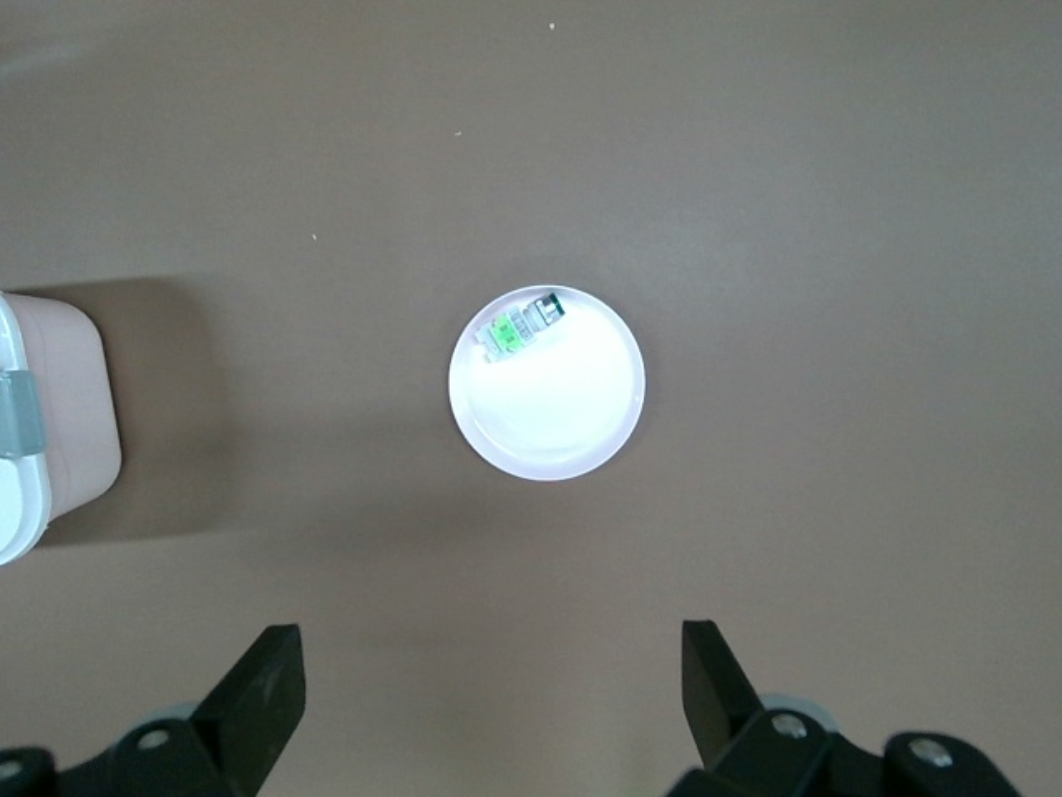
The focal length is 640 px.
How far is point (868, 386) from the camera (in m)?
0.611
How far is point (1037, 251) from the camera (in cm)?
59.2
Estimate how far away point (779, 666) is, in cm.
64.5
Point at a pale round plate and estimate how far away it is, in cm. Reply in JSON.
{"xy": [548, 414], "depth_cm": 61.9}
